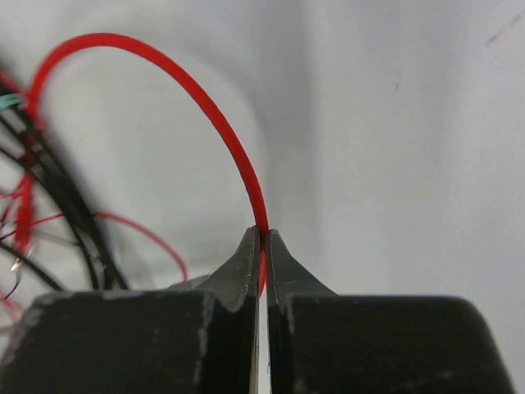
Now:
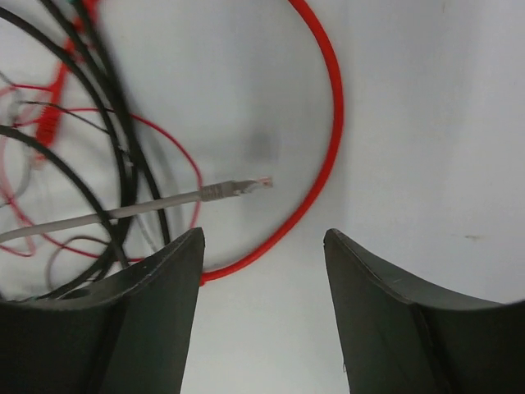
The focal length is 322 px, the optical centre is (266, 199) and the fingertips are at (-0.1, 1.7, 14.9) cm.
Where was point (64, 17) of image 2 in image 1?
[14, 131]
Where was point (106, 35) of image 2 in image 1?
[58, 138]
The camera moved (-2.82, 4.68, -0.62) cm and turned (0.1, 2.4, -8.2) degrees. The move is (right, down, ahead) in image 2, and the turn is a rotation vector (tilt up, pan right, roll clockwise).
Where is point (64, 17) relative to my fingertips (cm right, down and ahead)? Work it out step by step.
Match in image 1: (14, 131)
Lens distortion: small
Corrected for the turn = (14, 131) rotated by (-0.1, -2.4, 8.2) degrees = (5, 92)
Parallax in y = 92 − 17 = 75 px
Pixels from centre = 92 − 199 = -107 px
Depth = (focal length × move down − pixels from centre × move ahead) / parallax = (322 × 4.68 − (-107) × (-0.62)) / 75 = (1506.96 − 66.34) / 75 = 1440.62 / 75 = 19.2 cm
Right of the camera ≈ -12.2 cm
Down from the camera ≈ -11.0 cm
Offset = (right, down, depth) − fingertips = (-12.2, -11.0, 19.2) − (-0.1, 1.7, 14.9) = (-12.1, -12.7, 4.3) cm
Between the fingers? no
